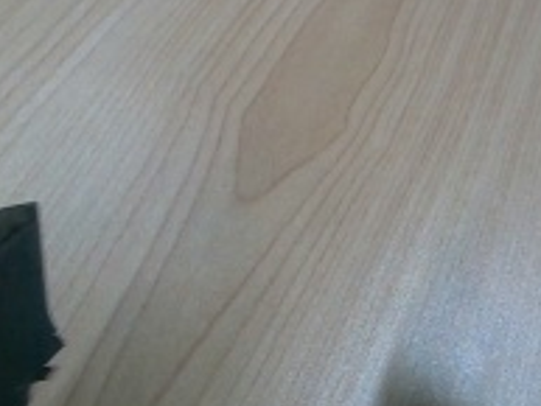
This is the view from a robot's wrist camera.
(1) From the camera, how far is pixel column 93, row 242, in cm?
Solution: 11.8 centimetres.
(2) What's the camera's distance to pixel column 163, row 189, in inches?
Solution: 5.0 inches.
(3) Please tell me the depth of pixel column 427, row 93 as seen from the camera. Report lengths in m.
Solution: 0.154 metres.
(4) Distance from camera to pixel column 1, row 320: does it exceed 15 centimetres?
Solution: No.
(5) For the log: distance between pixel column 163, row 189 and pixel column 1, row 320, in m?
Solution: 0.056 metres.
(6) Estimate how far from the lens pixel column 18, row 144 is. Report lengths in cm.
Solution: 12.8 centimetres.
